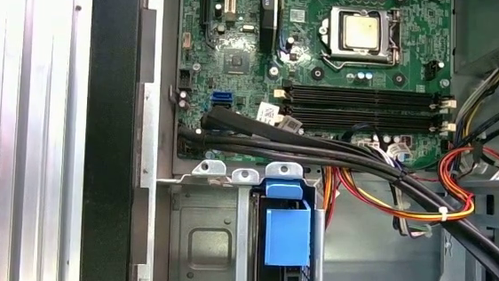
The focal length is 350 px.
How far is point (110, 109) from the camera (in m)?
0.139
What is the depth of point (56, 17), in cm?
30.7
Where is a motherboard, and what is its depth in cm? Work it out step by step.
Position in the image: (327, 50)
Edge pixels: (178, 64), (450, 64)
Size in pixels = 450 - 178 = 272 px
True size ≈ 24.6 cm
Depth = focal length × true size / size in pixels = 350 × 24.6 / 272 = 31.7 cm
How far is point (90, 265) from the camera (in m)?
0.137
